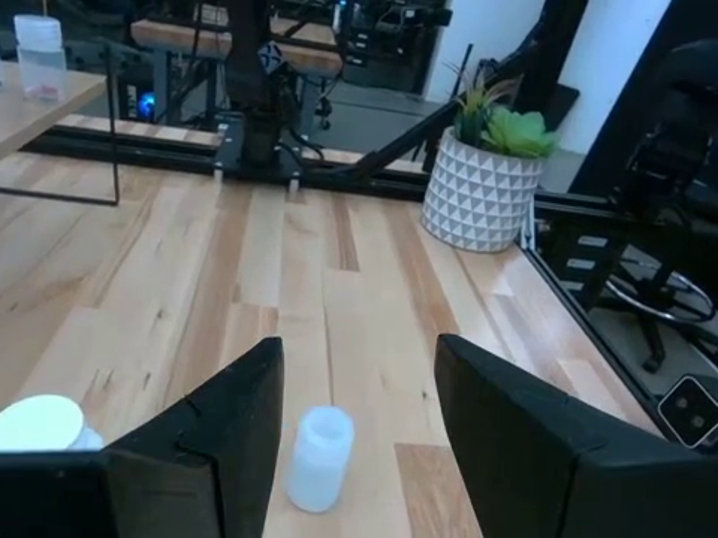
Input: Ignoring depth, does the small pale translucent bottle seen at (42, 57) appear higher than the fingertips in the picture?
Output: Yes.
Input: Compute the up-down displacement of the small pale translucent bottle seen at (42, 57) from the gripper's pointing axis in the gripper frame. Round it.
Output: Moving 9 cm up aligns it.
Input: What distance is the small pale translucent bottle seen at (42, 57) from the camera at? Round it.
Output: Estimated at 38 cm.
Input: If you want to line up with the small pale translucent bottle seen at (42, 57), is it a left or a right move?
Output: Left!
